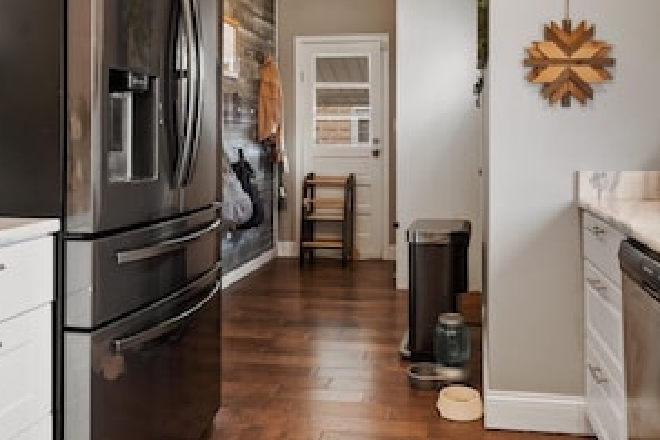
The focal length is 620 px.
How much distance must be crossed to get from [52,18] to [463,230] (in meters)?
2.24

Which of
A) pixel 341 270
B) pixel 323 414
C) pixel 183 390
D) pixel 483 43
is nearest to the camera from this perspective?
pixel 183 390

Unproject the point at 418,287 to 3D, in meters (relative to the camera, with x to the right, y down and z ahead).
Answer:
(0.45, 0.32, 3.12)

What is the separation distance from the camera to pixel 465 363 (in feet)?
9.75

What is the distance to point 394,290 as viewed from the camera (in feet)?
15.0

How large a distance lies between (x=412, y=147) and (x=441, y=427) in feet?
8.17

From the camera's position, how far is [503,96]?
233 centimetres

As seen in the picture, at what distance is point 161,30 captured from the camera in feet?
5.94

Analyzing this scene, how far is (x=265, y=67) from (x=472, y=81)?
1.78m

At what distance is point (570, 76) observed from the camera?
224 centimetres

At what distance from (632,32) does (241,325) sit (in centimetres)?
262

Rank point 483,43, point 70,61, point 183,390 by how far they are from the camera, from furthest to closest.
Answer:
point 483,43
point 183,390
point 70,61

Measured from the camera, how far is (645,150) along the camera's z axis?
2.23 metres

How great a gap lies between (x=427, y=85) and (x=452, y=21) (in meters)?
0.51

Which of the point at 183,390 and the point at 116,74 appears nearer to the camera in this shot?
the point at 116,74

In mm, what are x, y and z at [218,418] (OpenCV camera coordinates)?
(-429, 761, 2555)

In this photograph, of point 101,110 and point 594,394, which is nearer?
point 101,110

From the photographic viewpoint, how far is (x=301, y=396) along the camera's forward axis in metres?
2.75

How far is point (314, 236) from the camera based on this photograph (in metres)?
5.72

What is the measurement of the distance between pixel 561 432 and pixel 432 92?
8.82ft

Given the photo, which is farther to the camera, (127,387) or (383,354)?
(383,354)

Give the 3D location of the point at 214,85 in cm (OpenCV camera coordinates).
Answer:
(-42, -50, 225)

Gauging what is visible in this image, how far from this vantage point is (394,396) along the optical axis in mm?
2731
